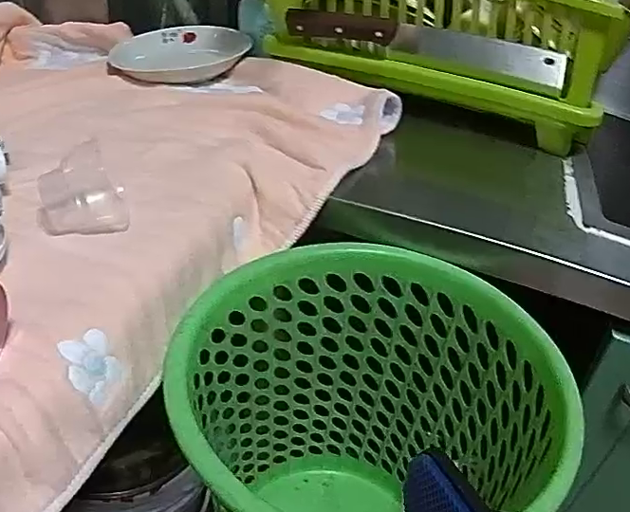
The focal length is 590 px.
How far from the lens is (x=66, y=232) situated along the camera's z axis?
14.98 inches

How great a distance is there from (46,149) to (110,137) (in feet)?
0.20

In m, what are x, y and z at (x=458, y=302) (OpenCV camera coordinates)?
(0.115, 0.035, 0.454)

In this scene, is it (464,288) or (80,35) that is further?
(80,35)

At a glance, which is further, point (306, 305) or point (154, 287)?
point (306, 305)

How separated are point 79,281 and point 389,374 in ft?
0.93

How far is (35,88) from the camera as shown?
61.4 centimetres

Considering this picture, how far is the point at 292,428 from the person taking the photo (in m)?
0.53

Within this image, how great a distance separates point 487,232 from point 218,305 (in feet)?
0.72

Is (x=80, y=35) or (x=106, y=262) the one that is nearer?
(x=106, y=262)

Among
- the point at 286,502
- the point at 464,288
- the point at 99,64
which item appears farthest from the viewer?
the point at 99,64

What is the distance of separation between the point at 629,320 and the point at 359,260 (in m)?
0.23

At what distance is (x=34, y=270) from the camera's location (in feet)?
1.13

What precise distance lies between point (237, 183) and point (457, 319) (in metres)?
0.21

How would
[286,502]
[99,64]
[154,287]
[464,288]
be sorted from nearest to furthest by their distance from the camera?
[154,287], [464,288], [286,502], [99,64]

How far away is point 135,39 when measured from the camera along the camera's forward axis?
0.73m

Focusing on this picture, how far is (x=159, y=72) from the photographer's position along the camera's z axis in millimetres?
642

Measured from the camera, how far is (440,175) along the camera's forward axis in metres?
0.53

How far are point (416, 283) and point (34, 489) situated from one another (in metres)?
0.32

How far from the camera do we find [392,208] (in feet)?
1.54

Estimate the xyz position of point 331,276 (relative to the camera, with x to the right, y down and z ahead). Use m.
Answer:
(0.013, 0.016, 0.465)

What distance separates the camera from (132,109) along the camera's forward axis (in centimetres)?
58.4

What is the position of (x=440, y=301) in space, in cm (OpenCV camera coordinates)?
(10.2, 3.4, 46.2)
